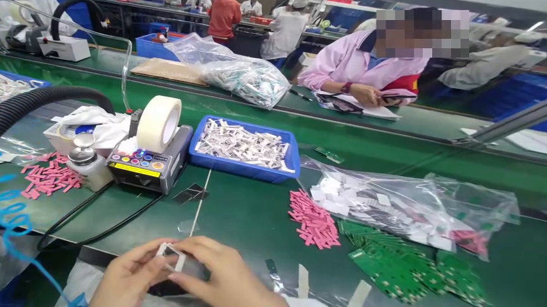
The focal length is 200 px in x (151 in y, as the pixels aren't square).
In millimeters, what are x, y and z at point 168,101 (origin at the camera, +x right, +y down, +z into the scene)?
(-142, -99, 246)

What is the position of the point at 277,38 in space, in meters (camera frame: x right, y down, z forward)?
(0.106, -2.191, 2.827)

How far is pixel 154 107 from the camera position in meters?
0.225

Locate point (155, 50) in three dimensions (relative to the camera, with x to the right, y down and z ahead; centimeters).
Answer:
(-105.1, -131.9, 149.5)

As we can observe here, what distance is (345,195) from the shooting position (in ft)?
1.890

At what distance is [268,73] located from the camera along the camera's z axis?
2.595 ft

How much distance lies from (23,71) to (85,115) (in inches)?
41.80

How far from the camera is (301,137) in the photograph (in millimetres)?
1281

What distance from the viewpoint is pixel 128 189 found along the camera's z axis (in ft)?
1.145

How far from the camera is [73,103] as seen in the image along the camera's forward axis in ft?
1.235

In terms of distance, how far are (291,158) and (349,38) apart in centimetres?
97.0

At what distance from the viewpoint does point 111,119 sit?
31.1 centimetres

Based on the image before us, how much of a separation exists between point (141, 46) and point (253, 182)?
2030 millimetres

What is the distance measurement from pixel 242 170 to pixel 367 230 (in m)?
0.289

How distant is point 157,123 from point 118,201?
0.252 meters

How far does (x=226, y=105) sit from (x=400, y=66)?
2.916 ft

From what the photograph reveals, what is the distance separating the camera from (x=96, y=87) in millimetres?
867

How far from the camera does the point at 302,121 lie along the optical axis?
1.532m
